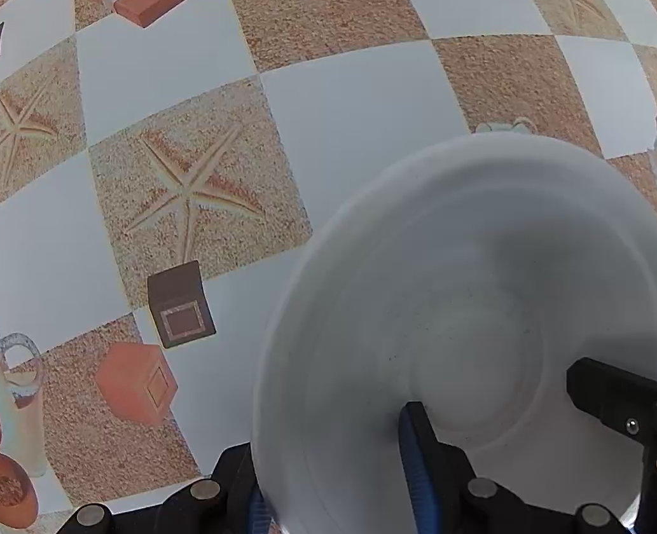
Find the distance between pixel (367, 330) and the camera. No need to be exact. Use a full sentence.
The image puts pixel (367, 330) at a depth of 0.11 m.

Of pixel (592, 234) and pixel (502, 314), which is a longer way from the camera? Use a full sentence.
For pixel (592, 234) versus pixel (502, 314), the deeper object is pixel (502, 314).

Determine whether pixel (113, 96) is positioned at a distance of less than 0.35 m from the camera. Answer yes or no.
yes

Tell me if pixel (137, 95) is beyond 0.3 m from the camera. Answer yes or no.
no

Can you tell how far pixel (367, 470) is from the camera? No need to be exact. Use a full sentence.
The depth at pixel (367, 470) is 0.11 m.

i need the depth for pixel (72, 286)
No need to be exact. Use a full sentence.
Seen from the camera, pixel (72, 286) lies at a depth of 0.14 m.

